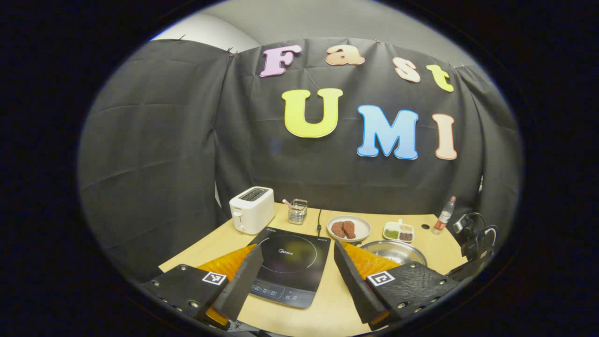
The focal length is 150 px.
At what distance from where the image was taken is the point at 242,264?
0.097 m

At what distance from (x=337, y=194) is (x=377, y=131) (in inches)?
18.08

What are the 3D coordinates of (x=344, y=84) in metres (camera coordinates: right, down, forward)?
(0.251, -0.540, 0.671)

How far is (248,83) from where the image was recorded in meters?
0.802

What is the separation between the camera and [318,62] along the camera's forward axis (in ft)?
2.199

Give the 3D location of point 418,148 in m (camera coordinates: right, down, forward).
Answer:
(0.671, -0.147, 0.635)

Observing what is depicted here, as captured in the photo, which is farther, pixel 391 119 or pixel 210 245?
pixel 391 119

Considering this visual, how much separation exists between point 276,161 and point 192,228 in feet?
2.531

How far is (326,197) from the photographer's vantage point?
2.787 ft

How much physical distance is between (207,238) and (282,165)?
611mm

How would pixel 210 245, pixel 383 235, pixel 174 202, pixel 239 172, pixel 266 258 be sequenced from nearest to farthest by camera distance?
pixel 266 258, pixel 210 245, pixel 383 235, pixel 174 202, pixel 239 172

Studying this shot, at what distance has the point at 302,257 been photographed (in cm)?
41.8

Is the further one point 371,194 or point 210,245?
point 371,194

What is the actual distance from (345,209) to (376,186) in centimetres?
24.0

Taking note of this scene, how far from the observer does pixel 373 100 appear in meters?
0.652

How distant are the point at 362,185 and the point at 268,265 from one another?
65.3 cm

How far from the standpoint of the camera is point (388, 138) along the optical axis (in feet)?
2.221

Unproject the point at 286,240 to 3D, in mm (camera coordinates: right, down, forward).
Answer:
(-49, 295, 506)

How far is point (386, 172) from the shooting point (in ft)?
2.383

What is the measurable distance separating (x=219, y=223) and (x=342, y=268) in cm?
110.7

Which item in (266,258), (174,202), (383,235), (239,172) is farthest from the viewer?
(239,172)

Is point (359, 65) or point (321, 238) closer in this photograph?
point (321, 238)

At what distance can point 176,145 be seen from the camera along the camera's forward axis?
2.093ft
